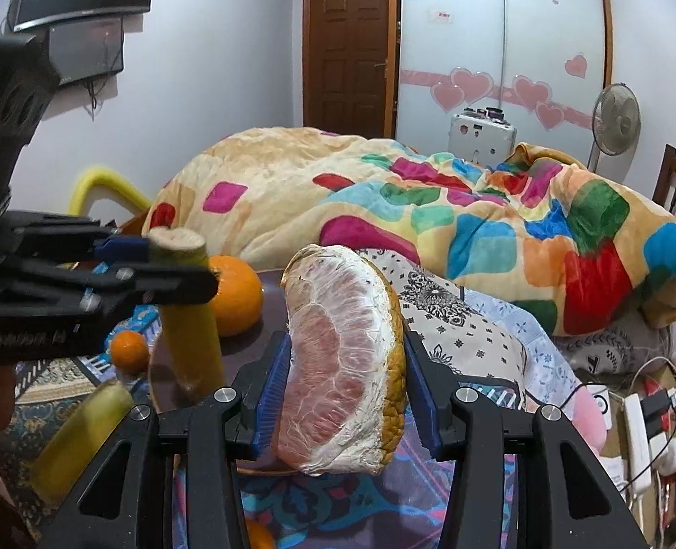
[INFO] the pomelo wedge @ (346,357) z-depth: 10.3 centimetres
[INFO] point (584,244) distance from viewpoint: 40.8 centimetres
[INFO] point (446,130) z distance from camera: 168.0 centimetres
[INFO] point (347,133) vs point (419,500) nearer: Point (419,500)
[INFO] camera depth of point (515,198): 71.9 centimetres
[INFO] larger camera distance point (474,370) or point (120,150): Point (120,150)
